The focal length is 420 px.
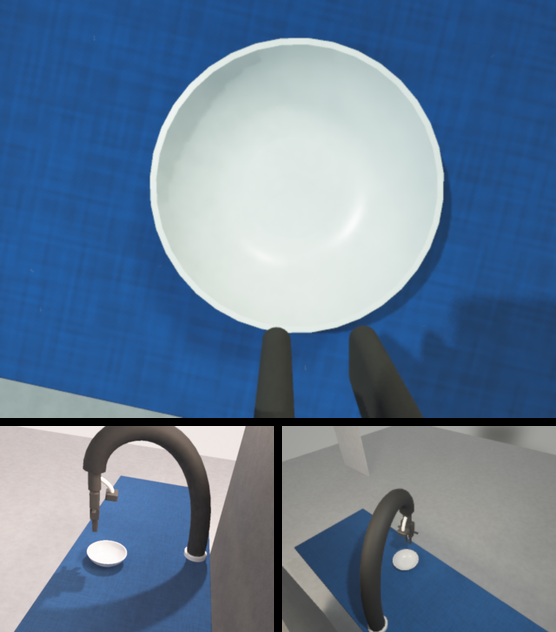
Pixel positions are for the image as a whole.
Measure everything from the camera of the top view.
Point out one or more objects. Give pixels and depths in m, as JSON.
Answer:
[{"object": "bowl", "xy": [296, 184], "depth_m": 0.252}]

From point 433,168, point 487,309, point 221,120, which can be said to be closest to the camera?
point 433,168

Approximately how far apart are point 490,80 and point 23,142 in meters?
0.281

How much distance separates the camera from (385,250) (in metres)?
0.236

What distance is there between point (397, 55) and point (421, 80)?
20 millimetres

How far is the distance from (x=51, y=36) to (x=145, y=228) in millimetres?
126

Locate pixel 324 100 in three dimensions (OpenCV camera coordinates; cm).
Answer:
(2.6, -6.1, 24.0)

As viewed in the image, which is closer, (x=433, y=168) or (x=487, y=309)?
(x=433, y=168)

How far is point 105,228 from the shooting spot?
257mm

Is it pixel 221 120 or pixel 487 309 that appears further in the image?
pixel 487 309

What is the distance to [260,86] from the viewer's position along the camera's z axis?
23.3 cm

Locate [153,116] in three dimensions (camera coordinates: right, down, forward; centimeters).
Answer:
(-7.4, -5.5, 25.4)

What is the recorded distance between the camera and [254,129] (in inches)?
9.78

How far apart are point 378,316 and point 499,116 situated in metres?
0.140

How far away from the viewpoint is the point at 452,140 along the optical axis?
0.255m

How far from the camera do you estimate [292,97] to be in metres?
0.241

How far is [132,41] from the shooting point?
9.88 inches

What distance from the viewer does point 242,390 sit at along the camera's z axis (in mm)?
263
